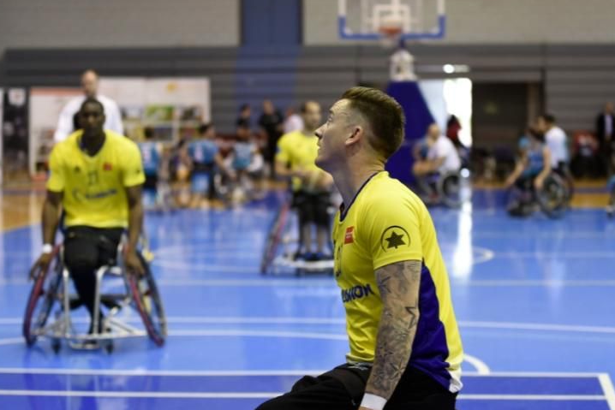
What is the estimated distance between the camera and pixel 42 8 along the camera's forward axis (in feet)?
81.1

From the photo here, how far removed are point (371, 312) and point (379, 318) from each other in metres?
0.03

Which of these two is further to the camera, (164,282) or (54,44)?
(54,44)

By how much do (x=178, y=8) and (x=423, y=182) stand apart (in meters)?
9.41

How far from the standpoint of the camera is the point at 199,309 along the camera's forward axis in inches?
335

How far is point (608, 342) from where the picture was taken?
7053 millimetres

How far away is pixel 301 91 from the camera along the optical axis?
24.1m

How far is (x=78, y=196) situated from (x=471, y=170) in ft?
55.2

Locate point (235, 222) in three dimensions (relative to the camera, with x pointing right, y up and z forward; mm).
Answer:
(-956, -226, 15171)

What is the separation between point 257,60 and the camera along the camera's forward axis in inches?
952

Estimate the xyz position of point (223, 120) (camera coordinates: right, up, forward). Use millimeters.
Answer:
(-1788, 1798, 24319)

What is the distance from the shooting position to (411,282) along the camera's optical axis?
2820mm

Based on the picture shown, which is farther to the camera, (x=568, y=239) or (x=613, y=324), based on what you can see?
(x=568, y=239)

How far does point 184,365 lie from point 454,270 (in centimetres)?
433

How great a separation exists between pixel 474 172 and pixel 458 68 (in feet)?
7.21

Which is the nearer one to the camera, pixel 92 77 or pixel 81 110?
pixel 81 110

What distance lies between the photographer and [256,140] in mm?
21443

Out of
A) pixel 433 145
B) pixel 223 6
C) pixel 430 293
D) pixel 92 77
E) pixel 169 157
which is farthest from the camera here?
pixel 223 6

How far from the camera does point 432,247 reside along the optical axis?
298 centimetres

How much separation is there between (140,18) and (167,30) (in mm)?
640

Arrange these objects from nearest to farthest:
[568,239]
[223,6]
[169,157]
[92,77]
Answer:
1. [92,77]
2. [568,239]
3. [169,157]
4. [223,6]

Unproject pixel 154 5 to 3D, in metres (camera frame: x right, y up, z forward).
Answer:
(-3.26, 4.26, 24.48)

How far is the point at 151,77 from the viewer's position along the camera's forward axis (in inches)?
955
